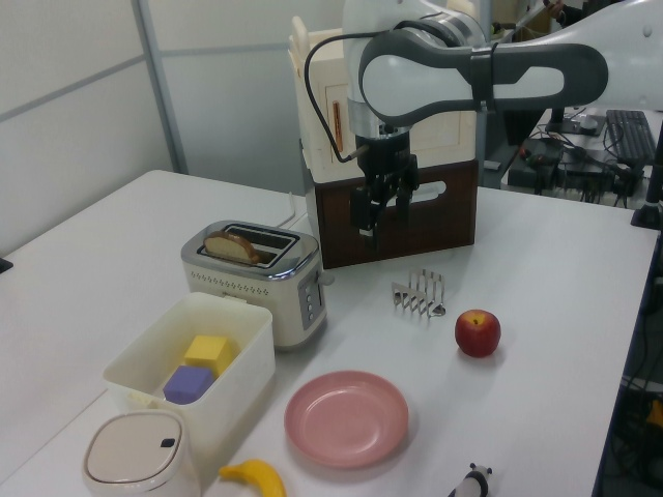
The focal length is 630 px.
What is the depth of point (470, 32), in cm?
73.2
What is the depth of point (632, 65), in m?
0.59
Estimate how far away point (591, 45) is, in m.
0.59
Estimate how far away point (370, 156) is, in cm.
85.4
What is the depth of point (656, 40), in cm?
57.3
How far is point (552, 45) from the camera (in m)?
0.60
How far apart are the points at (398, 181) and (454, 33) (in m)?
0.24
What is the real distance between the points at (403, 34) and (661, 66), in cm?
25.4
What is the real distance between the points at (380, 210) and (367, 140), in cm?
10.0
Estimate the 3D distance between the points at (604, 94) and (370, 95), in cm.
23.7
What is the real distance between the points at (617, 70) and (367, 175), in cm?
36.3
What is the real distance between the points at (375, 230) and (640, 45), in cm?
42.0
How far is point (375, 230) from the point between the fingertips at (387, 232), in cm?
5.8
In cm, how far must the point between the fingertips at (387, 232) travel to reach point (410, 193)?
6.9
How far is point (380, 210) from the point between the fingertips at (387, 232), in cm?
7.4
